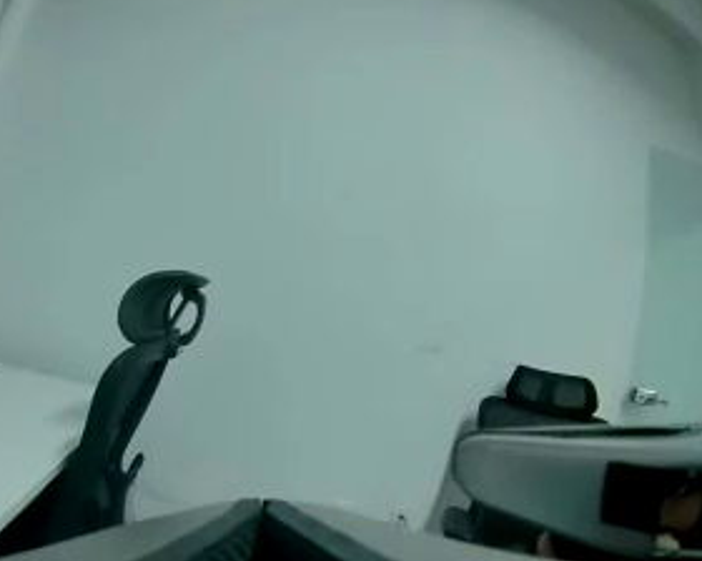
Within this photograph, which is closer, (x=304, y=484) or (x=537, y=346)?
(x=304, y=484)

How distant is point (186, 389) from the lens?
1.147m

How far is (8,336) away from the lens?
0.903 metres

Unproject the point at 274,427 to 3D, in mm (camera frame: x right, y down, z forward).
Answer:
(-256, 517, 1249)

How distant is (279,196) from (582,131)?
1506mm

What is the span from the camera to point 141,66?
1.100 meters

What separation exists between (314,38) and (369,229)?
757mm

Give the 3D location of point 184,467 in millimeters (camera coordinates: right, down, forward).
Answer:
(-562, 656, 1133)

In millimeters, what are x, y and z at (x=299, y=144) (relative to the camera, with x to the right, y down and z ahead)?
(-167, -482, 1299)

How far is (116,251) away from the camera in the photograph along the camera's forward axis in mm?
1062

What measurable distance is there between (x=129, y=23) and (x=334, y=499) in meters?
1.935

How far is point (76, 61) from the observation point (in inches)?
39.61

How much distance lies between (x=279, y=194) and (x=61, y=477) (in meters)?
1.051

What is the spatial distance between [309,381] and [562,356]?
1148mm

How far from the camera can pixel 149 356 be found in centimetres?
61.9

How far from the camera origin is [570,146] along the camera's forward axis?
1.702 m

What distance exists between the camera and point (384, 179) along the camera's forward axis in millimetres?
1401

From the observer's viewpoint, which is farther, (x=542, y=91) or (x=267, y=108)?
(x=542, y=91)

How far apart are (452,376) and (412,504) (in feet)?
1.792

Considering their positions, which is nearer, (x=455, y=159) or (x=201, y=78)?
(x=201, y=78)

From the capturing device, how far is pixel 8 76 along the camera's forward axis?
0.888 m
